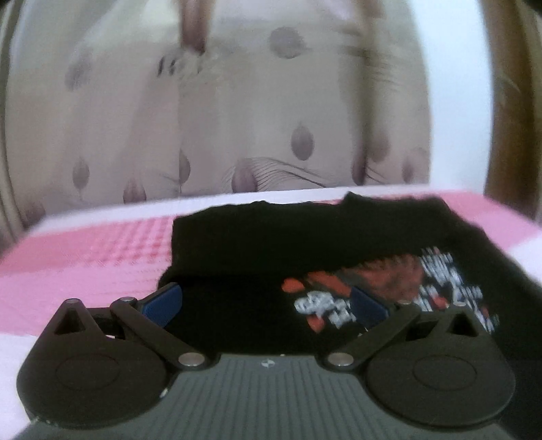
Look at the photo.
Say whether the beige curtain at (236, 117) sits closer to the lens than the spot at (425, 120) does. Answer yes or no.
Yes.
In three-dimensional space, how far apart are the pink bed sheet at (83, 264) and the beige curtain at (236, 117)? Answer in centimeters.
39.0 cm.
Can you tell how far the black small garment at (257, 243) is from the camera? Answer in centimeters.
31.0 cm.
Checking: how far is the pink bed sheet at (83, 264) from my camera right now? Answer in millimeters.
281 mm.
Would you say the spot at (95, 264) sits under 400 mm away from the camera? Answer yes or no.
Yes.
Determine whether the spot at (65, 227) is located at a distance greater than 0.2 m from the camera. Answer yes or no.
Yes.
